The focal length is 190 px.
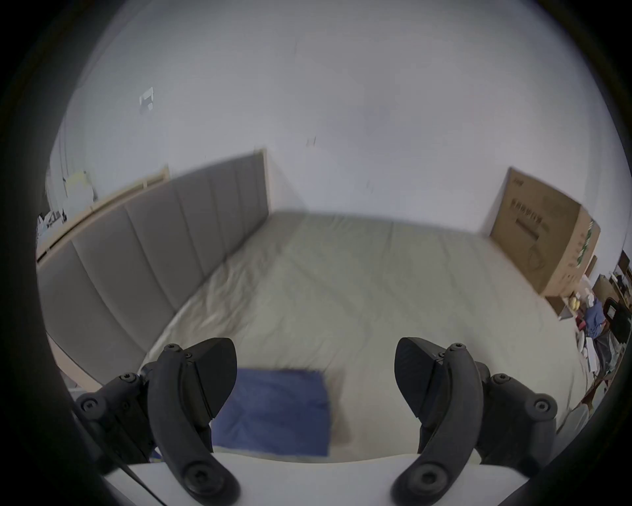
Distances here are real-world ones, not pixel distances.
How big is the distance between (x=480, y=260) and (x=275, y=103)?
1310 mm

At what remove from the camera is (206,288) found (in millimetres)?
540

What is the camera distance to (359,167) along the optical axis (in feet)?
2.960

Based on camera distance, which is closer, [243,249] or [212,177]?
[212,177]

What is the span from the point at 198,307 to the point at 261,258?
298mm

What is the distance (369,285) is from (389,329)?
0.165m

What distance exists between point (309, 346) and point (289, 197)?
34.23 inches

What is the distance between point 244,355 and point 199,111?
1.335m

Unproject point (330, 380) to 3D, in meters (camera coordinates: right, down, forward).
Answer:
(0.029, 0.263, 0.328)

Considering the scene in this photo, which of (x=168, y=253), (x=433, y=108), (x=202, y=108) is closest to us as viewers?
(x=168, y=253)

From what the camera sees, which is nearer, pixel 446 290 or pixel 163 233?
pixel 163 233

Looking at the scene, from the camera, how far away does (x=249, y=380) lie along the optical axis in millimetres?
308

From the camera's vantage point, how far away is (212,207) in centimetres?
56.9

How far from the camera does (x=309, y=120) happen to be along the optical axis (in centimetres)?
80.3

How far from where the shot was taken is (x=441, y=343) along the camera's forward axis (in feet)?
1.228

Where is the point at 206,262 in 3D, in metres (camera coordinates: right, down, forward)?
(-0.381, 0.030, 0.574)

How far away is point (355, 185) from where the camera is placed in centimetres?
95.9

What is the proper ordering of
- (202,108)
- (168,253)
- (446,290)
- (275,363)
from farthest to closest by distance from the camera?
(202,108) → (446,290) → (168,253) → (275,363)

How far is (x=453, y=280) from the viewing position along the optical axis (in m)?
0.572

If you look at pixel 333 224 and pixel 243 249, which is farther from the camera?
pixel 333 224

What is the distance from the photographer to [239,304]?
494 mm

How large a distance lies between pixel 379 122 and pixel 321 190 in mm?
491

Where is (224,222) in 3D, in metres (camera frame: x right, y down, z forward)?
(-0.349, -0.119, 0.646)
